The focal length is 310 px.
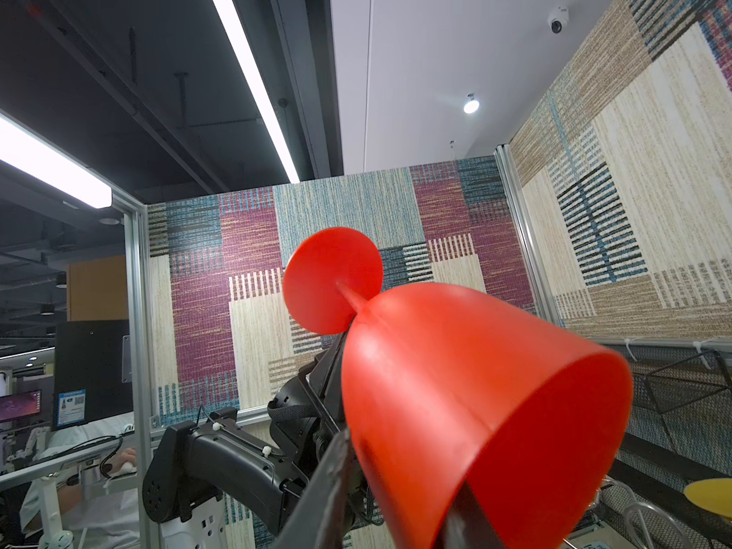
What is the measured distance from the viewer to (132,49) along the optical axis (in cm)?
229.1

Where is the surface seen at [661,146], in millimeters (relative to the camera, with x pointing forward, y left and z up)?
(457, -473, 191)

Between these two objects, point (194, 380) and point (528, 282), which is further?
point (528, 282)

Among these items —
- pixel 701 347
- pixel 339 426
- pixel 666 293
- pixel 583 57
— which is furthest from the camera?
pixel 583 57

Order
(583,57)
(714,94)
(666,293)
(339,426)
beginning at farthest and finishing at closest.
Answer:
1. (583,57)
2. (666,293)
3. (714,94)
4. (339,426)

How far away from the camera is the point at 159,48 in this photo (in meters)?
2.381

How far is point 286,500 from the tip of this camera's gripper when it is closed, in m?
0.306

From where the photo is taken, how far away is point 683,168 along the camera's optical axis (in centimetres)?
43.3

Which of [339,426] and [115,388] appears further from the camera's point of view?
[115,388]

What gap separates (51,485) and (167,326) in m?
0.488

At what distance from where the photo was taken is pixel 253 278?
814 mm

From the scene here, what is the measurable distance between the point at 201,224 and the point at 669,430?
43.74 inches

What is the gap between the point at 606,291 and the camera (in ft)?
2.024

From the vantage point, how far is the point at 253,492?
1.177ft

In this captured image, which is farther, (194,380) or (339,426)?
(194,380)

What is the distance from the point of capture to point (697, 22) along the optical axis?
1.259 ft

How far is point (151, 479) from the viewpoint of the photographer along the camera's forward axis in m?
0.441

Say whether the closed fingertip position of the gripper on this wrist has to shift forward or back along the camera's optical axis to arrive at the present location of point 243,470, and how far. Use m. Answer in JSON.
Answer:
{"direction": "forward", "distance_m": 0.276}

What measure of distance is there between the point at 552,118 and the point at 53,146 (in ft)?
3.250

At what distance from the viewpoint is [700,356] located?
41.6 centimetres

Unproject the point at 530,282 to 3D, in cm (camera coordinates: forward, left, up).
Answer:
(84.2, -46.7, -2.3)

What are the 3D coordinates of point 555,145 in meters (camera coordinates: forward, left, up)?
(0.679, -0.439, 0.277)

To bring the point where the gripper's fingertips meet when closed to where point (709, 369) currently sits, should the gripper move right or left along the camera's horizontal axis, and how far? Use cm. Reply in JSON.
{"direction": "right", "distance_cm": 48.7}

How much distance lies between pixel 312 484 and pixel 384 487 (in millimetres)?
20

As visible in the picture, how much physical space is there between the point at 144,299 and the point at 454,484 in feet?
2.968

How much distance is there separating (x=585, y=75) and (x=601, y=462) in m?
0.711

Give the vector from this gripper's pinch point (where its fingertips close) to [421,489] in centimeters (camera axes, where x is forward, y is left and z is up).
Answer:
(-2.7, -0.5, 0.5)
